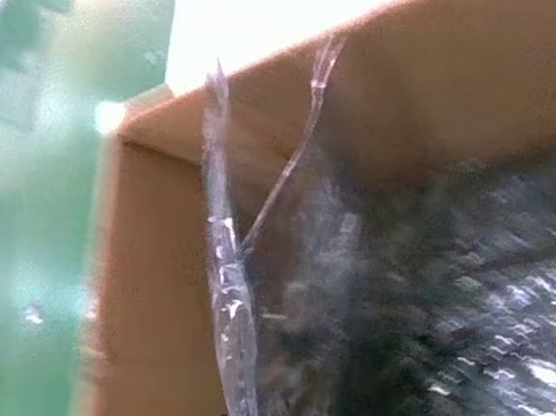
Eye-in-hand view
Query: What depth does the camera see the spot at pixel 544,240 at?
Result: 10.6 inches.
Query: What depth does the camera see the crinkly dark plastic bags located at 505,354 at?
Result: 10.6 inches.
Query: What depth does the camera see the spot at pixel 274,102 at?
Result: 9.6 inches.
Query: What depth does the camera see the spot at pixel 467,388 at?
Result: 10.9 inches.
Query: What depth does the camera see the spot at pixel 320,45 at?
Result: 8.1 inches.
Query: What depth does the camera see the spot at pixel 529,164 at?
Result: 11.0 inches.
